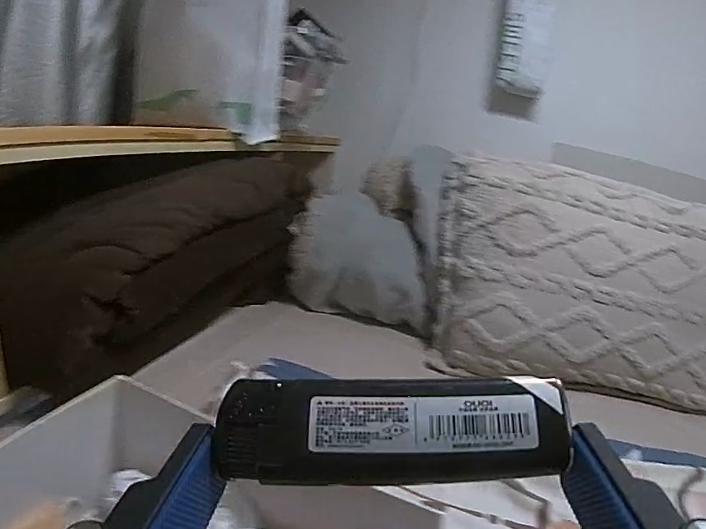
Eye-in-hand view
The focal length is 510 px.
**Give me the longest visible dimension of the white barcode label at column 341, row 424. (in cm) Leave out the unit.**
4.9

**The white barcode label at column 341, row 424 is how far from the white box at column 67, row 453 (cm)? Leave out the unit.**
29.5

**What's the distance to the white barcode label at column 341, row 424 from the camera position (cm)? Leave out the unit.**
10.6

